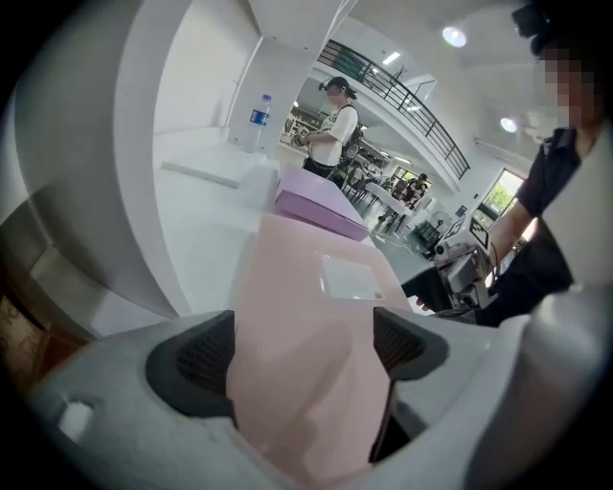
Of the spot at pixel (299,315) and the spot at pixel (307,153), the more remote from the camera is the spot at pixel (307,153).
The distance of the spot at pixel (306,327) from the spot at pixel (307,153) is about 152.9 cm.
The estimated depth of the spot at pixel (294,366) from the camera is 7.8 cm.
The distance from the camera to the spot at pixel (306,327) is 10.4 cm.
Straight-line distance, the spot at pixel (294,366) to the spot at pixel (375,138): 575.2 cm.
